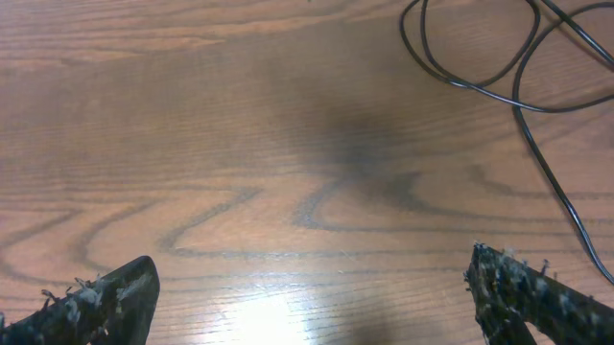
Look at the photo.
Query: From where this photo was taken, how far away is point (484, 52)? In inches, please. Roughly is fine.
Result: 13 inches
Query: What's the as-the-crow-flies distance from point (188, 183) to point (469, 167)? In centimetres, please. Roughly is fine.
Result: 28 centimetres
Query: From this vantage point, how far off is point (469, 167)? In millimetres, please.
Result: 301 millimetres
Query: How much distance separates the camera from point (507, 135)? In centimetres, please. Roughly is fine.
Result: 31 centimetres
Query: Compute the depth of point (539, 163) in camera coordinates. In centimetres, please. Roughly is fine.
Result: 30 centimetres
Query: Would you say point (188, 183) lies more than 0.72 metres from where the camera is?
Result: no
